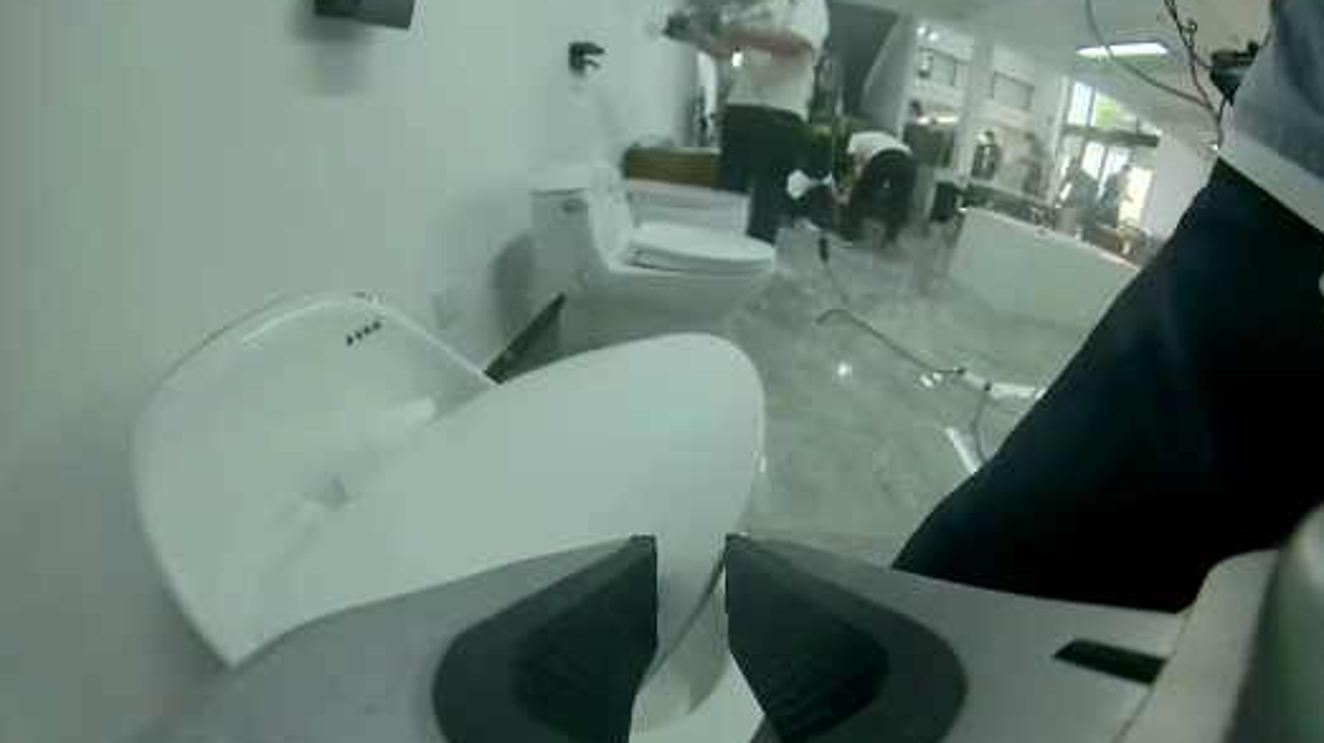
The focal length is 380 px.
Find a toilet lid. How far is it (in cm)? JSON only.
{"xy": [678, 249], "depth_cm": 104.0}
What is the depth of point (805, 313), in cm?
181.8
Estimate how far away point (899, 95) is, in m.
3.931
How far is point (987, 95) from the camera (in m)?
3.449
